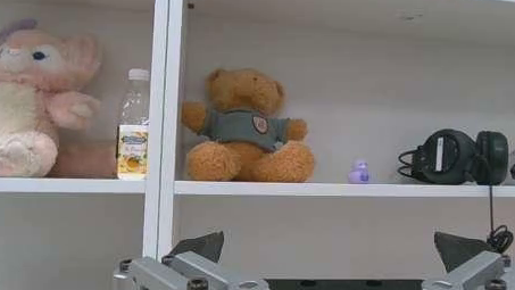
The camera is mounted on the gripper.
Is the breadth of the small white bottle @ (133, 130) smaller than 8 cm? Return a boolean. True
